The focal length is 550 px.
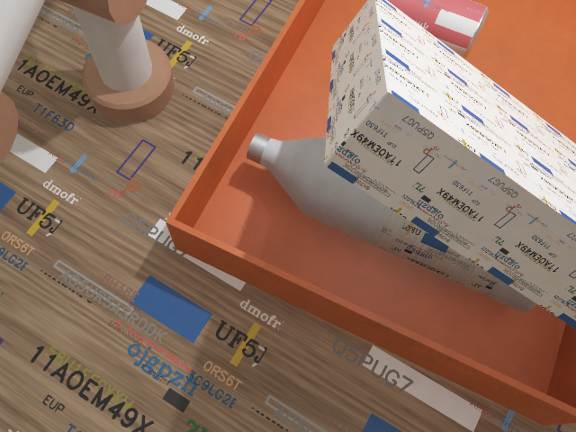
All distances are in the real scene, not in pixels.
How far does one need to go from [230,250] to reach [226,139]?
0.13 m

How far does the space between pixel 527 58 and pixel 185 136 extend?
0.43 m

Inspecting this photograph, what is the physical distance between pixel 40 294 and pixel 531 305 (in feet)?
1.57

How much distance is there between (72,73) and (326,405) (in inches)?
19.04

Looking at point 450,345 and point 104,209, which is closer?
point 450,345

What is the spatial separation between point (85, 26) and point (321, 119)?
10.90 inches

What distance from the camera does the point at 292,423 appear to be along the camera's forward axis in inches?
20.62

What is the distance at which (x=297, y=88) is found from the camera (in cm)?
67.0

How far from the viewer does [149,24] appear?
2.293 feet

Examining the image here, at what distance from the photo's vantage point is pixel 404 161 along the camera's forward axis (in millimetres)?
324

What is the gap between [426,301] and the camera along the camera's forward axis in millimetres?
575

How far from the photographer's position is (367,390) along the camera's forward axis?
0.54m

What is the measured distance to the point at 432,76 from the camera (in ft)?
1.25

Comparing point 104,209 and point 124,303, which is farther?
point 104,209

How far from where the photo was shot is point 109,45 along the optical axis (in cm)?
54.5

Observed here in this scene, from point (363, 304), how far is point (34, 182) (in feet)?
1.26

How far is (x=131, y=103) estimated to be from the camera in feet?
2.00

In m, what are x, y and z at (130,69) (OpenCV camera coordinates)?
(-0.169, -0.157, 0.587)

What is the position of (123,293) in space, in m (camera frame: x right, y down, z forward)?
(-0.169, 0.080, 0.561)

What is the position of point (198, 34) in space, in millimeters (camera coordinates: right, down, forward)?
(-114, -230, 697)
